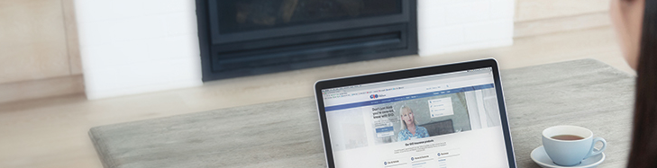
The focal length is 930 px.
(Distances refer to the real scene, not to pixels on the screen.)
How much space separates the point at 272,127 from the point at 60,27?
2004 mm

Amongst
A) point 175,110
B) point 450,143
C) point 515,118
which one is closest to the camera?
point 450,143

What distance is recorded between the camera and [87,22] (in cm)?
338

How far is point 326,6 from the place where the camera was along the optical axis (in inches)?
150

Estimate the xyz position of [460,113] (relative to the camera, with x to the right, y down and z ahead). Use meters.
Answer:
(0.18, 0.04, 1.33)

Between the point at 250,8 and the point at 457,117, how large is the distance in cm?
241

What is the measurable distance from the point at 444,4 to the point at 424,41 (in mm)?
175

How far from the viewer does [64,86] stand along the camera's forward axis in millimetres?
3503

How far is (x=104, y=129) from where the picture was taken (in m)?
1.60

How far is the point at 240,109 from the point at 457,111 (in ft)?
1.60

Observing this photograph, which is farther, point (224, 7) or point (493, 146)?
point (224, 7)

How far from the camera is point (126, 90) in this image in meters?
3.53

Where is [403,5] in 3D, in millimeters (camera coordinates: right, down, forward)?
(300, -322, 3905)

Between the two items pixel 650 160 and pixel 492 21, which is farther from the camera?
pixel 492 21

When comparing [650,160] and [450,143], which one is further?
[450,143]

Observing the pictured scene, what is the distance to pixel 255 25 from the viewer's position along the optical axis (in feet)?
12.1

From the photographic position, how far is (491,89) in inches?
53.0

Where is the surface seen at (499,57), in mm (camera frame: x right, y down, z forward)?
(701, -113, 4015)

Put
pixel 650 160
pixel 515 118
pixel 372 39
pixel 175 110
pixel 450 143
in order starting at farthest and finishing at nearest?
pixel 372 39
pixel 175 110
pixel 515 118
pixel 450 143
pixel 650 160

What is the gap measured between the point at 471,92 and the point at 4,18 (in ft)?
7.73

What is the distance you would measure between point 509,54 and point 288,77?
3.16 feet

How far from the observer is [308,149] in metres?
1.49

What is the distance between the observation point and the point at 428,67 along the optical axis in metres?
1.31
